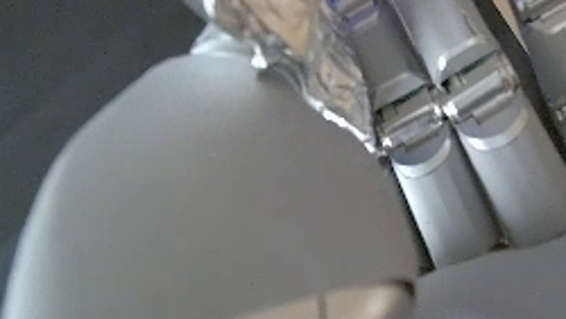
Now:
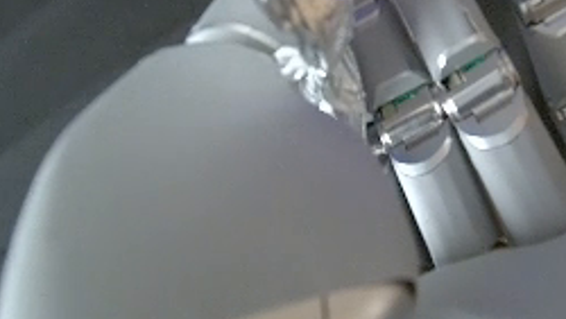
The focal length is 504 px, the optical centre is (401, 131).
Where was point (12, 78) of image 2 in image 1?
[25, 153]
